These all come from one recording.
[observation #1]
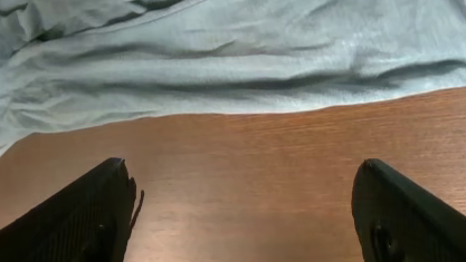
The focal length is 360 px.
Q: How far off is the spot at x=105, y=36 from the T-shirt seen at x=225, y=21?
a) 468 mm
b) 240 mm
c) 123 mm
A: c
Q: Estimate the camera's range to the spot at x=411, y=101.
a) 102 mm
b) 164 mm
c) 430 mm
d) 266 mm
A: d
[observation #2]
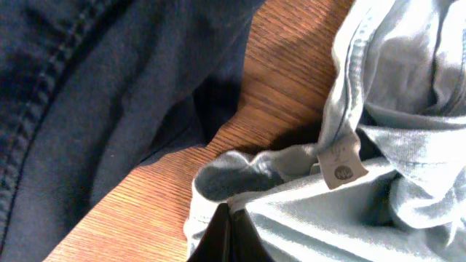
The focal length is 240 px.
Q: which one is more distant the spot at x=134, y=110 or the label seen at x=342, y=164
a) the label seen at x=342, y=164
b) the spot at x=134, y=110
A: a
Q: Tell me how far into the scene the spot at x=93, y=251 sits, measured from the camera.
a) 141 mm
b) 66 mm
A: a
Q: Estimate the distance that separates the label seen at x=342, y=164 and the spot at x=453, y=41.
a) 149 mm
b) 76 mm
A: b
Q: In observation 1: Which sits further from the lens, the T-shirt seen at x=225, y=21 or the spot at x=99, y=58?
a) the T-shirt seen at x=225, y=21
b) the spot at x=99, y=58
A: b
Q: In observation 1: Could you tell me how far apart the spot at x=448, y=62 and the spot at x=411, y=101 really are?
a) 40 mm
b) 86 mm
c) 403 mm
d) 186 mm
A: a
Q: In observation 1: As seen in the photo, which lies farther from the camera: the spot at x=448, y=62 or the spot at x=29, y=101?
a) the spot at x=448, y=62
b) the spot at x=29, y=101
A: b
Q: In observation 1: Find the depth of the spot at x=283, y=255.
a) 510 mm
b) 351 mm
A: b
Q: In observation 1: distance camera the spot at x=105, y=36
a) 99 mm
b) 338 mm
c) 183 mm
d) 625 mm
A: b
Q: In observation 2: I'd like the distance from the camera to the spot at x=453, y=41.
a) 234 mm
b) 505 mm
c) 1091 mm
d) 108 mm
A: d
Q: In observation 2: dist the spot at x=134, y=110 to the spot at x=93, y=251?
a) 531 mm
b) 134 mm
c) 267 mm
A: b
